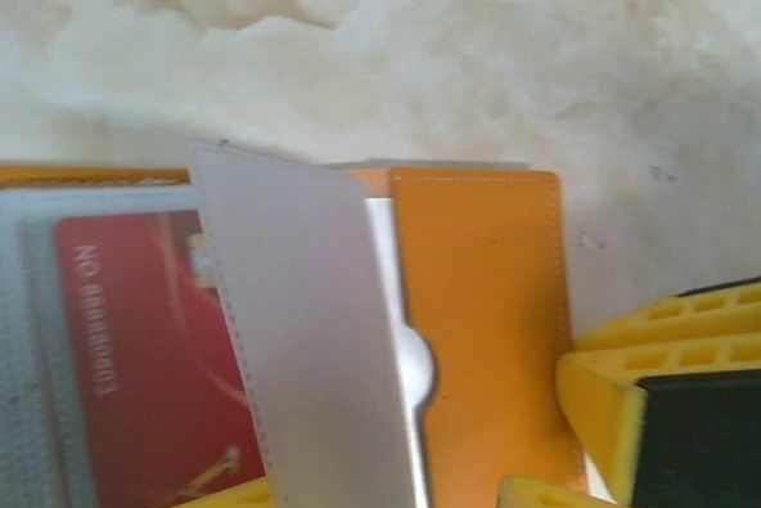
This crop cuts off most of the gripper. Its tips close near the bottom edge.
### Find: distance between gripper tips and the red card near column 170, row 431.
roughly 47 millimetres

